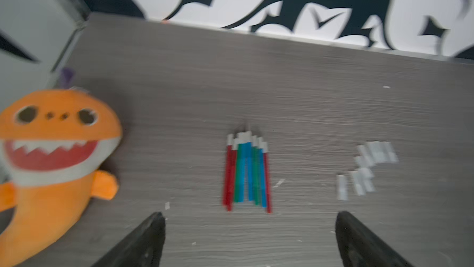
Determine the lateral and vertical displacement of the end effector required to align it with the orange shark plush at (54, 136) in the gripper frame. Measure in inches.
9.5 inches to the left / 1.0 inches down.
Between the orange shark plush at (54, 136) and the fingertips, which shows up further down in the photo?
The fingertips.
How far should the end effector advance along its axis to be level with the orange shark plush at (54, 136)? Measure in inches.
Roughly 5.1 inches.
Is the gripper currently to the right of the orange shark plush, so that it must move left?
Yes.
